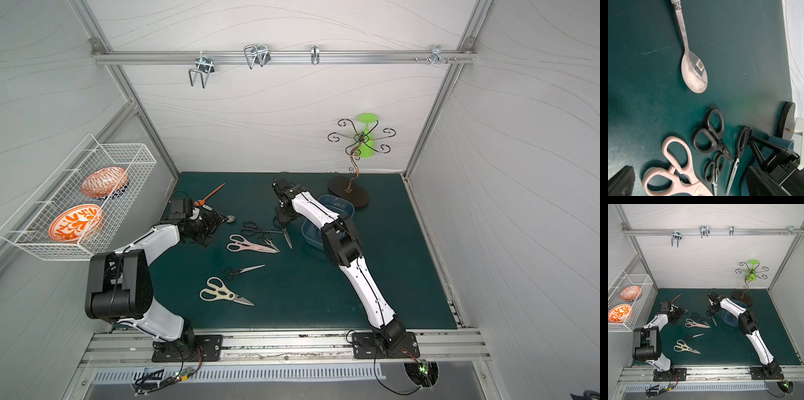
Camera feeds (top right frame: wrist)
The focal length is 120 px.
Query: How far does the hand have to reach forward to get level with the metal spoon at (x=693, y=75)? Round it.
Result: 9 centimeters.
Query: how far should the hand go to the side and up or down to be in front of the metal spoon at (x=693, y=75)
Round it.
Result: Right 0 centimeters, up 5 centimeters.
